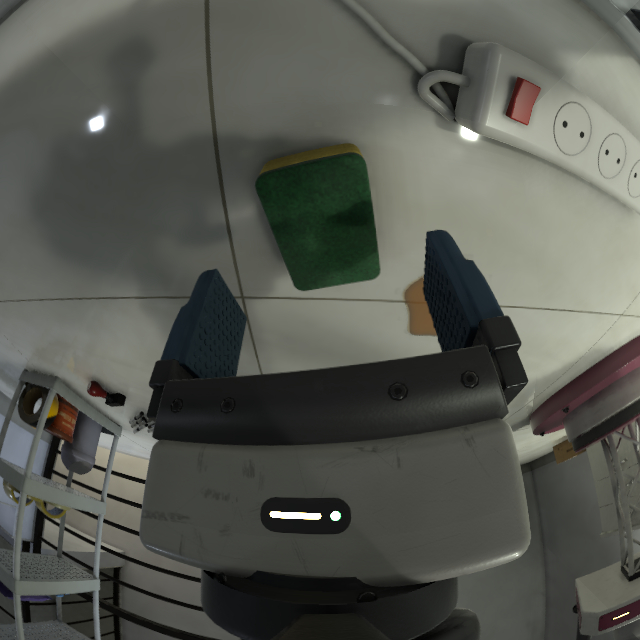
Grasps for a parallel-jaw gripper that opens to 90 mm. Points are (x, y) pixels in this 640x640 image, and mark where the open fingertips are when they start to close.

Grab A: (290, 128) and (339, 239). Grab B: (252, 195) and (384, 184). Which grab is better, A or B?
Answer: B

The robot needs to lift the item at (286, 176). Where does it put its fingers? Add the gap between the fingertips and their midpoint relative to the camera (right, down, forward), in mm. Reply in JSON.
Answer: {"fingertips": [[265, 227], [385, 204]], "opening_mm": 87, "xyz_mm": [3, -74, 185]}

